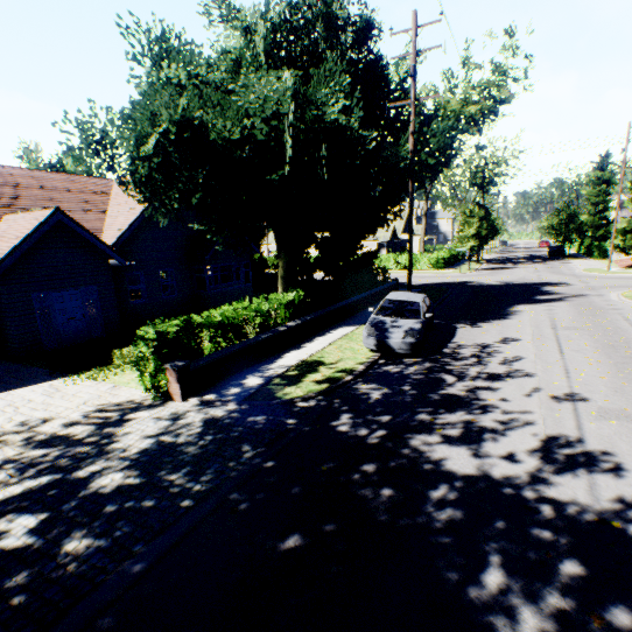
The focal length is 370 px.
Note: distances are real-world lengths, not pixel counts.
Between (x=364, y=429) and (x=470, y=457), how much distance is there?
2.04 meters

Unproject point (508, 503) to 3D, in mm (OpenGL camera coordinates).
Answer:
(2770, -2701, -5192)

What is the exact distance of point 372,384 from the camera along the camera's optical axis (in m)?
9.82

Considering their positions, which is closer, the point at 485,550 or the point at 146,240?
the point at 485,550

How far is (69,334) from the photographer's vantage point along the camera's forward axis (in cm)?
1542

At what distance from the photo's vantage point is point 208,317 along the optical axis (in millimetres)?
10807

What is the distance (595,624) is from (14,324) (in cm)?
1731

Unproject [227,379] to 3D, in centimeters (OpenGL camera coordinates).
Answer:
(-246, -181, -1039)

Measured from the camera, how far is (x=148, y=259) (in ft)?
65.3

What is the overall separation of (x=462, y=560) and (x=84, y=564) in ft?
15.0

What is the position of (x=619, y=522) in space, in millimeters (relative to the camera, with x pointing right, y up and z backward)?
(4004, -2741, -4740)

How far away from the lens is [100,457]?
6.84 m

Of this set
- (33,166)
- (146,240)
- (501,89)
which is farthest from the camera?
(33,166)

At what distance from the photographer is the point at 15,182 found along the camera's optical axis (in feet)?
59.3

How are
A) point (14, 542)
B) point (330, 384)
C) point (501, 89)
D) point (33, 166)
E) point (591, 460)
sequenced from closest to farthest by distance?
point (14, 542), point (591, 460), point (330, 384), point (501, 89), point (33, 166)

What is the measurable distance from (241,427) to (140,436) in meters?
2.06

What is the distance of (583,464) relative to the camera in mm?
5990

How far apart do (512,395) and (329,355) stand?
549 cm

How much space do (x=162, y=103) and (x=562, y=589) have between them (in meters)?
14.8

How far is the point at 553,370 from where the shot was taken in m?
10.2

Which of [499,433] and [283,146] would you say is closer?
[499,433]

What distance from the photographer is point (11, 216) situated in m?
15.6

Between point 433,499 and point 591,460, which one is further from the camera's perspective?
point 591,460
